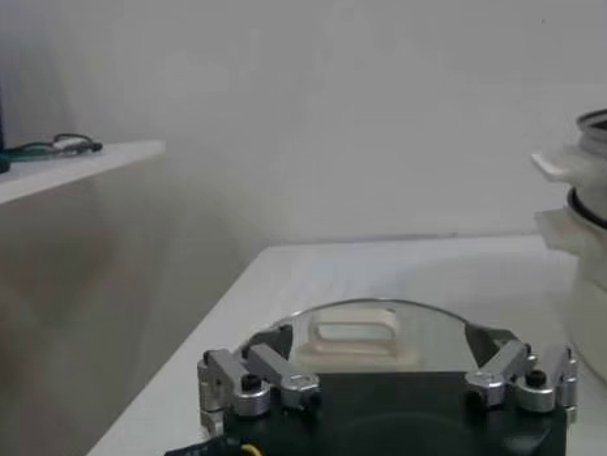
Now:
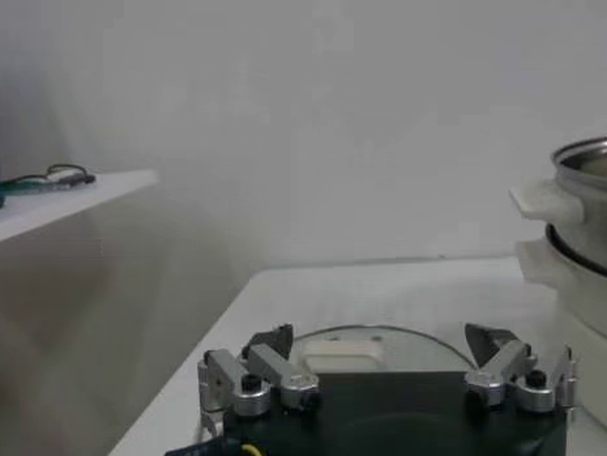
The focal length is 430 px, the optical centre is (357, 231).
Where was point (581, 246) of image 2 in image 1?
[606, 210]
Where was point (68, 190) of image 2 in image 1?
[75, 156]
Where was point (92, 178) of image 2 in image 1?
[99, 146]
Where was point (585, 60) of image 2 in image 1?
[606, 31]
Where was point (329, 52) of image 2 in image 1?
[341, 21]
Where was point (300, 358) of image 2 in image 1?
[312, 327]
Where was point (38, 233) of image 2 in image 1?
[44, 206]
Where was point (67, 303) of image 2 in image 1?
[72, 278]
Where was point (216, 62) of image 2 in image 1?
[224, 30]
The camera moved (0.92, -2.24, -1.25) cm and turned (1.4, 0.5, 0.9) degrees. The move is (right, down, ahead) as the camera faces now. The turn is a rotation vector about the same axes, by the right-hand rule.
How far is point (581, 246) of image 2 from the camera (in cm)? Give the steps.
Same point in image 1: (606, 210)
Lens distortion: small
Without the rotation = (606, 210) rotated by (-1.4, -0.5, -0.9) degrees = (600, 217)
Disparity in y = 217 − 246 = -29 px
Pixels from centre = 217 − 231 = -14 px
Depth = (focal length × move down − pixels from centre × move ahead) / disparity = (430 × (-2.24) − (-14) × (-1.25)) / (-29) = (-963.2 − 17.5) / (-29) = -980.7 / (-29) = 33.8 cm
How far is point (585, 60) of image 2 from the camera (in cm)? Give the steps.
Same point in image 1: (606, 31)
Lens distortion: small
Without the rotation = (606, 31) rotated by (-1.4, -0.5, -0.9) degrees = (595, 41)
Disparity in y = 41 − 60 = -19 px
Pixels from centre = 41 − 231 = -190 px
Depth = (focal length × move down − pixels from centre × move ahead) / disparity = (430 × (-2.24) − (-190) × (-1.25)) / (-19) = (-963.2 − 237.5) / (-19) = -1200.7 / (-19) = 63.2 cm
